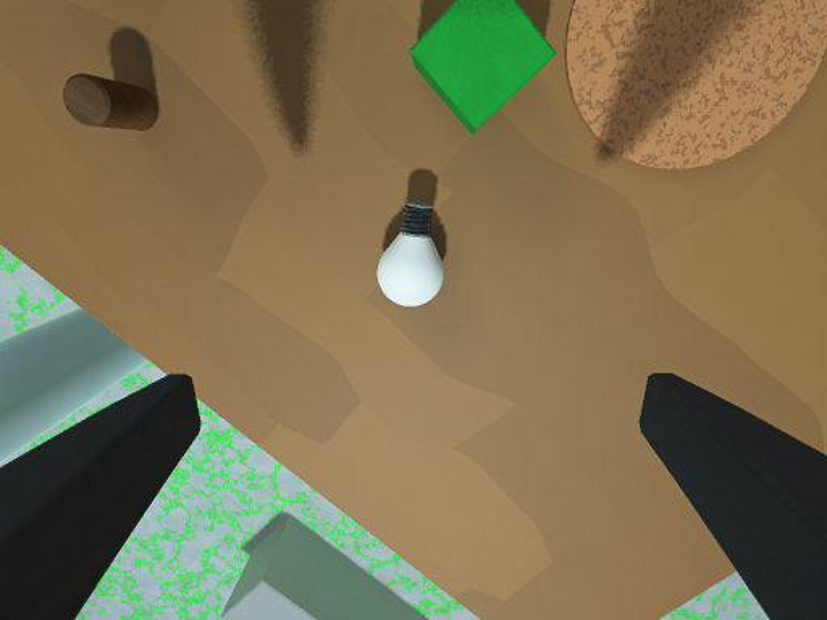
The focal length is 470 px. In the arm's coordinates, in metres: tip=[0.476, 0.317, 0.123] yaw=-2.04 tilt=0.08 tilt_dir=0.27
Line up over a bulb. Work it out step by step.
Bulb: pixel (412, 260)
Spot straight below the gripper: (430, 292)
Error right in the image: about -0.005 m
Error up in the image: about 0.019 m
Image right, in the arm's axes = (cos(yaw), sin(yaw)) = (cos(-2.04), sin(-2.04)) = (-0.452, -0.892)
Image up, in the arm's axes = (-sin(yaw), cos(yaw)) = (0.892, -0.452)
Move = error right * image right + error up * image up = -0.005 * (-0.452, -0.892) + 0.019 * (0.892, -0.452) = (0.019, -0.004) m
Target = tip + move = (0.476, 0.317) + (0.019, -0.004) = (0.495, 0.313) m
Length of the move = sqrt(0.019^2 + (-0.004)^2) = 0.019 m
Lined up to begin with (within 0.02 m)? 0.019 < 0.02, so yes
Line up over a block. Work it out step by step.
Block: pixel (480, 57)
Spot straight below the gripper: (430, 292)
Error right in the image: about 0.017 m
Error up in the image: about 0.085 m
Image right, in the arm's axes = (cos(yaw), sin(yaw)) = (cos(-2.04), sin(-2.04)) = (-0.452, -0.892)
Image up, in the arm's axes = (-sin(yaw), cos(yaw)) = (0.892, -0.452)
Move = error right * image right + error up * image up = 0.017 * (-0.452, -0.892) + 0.085 * (0.892, -0.452) = (0.068, -0.054) m
Target = tip + move = (0.476, 0.317) + (0.068, -0.054) = (0.544, 0.263) m
Length of the move = sqrt(0.068^2 + (-0.054)^2) = 0.087 m
Lined up to begin with (within 0.02 m)? 0.087 >= 0.02, so no
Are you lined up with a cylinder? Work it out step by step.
Cylinder: pixel (109, 104)
Spot straight below the gripper: (430, 292)
Error right in the image: about -0.108 m
Error up in the image: about 0.074 m
Image right, in the arm's axes = (cos(yaw), sin(yaw)) = (cos(-2.04), sin(-2.04)) = (-0.452, -0.892)
Image up, in the arm's axes = (-sin(yaw), cos(yaw)) = (0.892, -0.452)
Move = error right * image right + error up * image up = -0.108 * (-0.452, -0.892) + 0.074 * (0.892, -0.452) = (0.115, 0.063) m
Target = tip + move = (0.476, 0.317) + (0.115, 0.063) = (0.591, 0.380) m
Length of the move = sqrt(0.115^2 + 0.063^2) = 0.131 m
Lined up (within 0.02 m)? 0.131 >= 0.02, so no
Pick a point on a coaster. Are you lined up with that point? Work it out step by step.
Coaster: pixel (690, 73)
Spot straight below the gripper: (430, 292)
Error right in the image: about 0.094 m
Error up in the image: about 0.084 m
Image right, in the arm's axes = (cos(yaw), sin(yaw)) = (cos(-2.04), sin(-2.04)) = (-0.452, -0.892)
Image up, in the arm's axes = (-sin(yaw), cos(yaw)) = (0.892, -0.452)
Move = error right * image right + error up * image up = 0.094 * (-0.452, -0.892) + 0.084 * (0.892, -0.452) = (0.032, -0.122) m
Target = tip + move = (0.476, 0.317) + (0.032, -0.122) = (0.508, 0.195) m
Length of the move = sqrt(0.032^2 + (-0.122)^2) = 0.126 m
Lined up (within 0.02 m)? 0.126 >= 0.02, so no
